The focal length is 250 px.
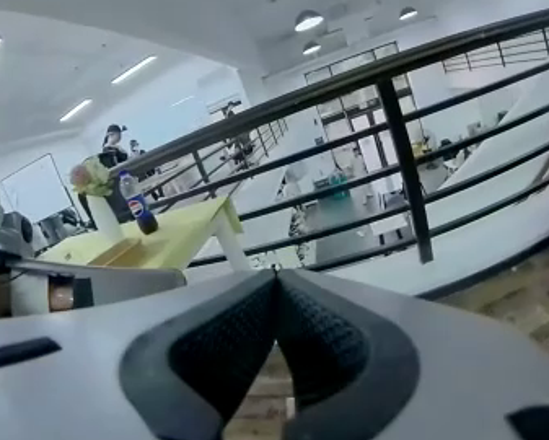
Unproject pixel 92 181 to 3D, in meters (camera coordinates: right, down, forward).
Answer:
(-0.575, -0.091, 0.667)

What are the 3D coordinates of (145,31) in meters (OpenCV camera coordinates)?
(-1.355, -1.837, 1.833)

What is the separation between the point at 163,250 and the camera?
0.623 metres

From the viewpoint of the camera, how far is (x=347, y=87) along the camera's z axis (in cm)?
73.6

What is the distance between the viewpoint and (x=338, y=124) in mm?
6884

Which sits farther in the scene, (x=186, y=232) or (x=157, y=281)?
(x=186, y=232)

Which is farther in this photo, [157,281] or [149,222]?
[149,222]

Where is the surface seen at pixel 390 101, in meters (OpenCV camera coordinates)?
(0.417, -0.399, 0.747)

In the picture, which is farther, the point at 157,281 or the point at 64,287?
the point at 157,281

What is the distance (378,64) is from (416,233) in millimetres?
703

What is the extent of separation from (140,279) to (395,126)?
2.967 feet

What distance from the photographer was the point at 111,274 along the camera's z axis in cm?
12.8

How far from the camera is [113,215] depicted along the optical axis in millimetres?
768

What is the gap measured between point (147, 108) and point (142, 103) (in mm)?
174

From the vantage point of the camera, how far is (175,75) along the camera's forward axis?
462.9 cm

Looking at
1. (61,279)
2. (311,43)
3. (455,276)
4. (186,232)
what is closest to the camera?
(61,279)

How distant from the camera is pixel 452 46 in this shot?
0.596m

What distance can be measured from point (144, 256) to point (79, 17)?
6.491 ft

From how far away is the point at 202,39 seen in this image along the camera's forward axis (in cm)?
282.5

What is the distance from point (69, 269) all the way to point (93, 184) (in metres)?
0.734

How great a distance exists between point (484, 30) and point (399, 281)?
1.073 metres

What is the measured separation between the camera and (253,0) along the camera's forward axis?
324.7 centimetres

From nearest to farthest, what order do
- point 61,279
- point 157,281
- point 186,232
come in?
point 61,279 → point 157,281 → point 186,232
